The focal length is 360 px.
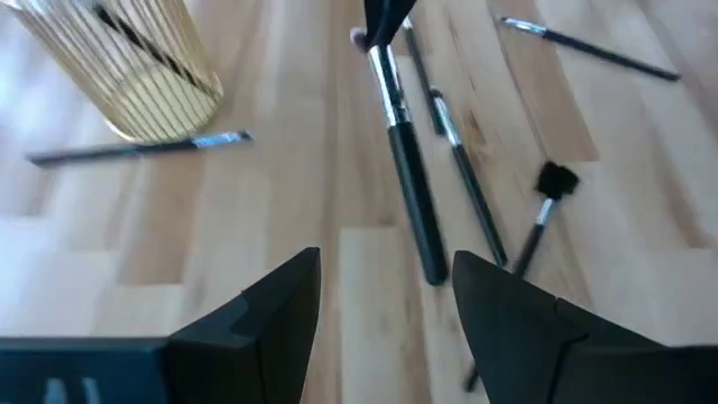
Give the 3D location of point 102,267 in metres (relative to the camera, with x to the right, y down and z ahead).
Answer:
(-0.149, 0.036, 0.207)

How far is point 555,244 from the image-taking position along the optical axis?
0.710ft

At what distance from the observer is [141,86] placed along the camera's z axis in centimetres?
23.7

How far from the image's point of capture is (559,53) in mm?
291

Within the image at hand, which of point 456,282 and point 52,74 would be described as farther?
point 52,74

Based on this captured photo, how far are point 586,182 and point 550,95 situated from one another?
75mm

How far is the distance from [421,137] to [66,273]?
0.23m

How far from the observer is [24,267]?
0.21 meters

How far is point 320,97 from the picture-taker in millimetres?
267

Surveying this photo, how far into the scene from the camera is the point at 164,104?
252 millimetres

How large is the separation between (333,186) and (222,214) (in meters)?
0.07

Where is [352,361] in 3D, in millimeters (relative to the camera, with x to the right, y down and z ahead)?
(-4, 81, 186)

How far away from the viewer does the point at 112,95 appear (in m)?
0.23

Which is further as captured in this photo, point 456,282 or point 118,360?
point 456,282

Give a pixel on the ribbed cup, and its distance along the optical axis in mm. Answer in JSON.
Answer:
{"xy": [140, 61], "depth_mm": 224}

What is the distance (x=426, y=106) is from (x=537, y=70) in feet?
0.32

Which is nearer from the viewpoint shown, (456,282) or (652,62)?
(456,282)

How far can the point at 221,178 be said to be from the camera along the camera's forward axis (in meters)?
0.23
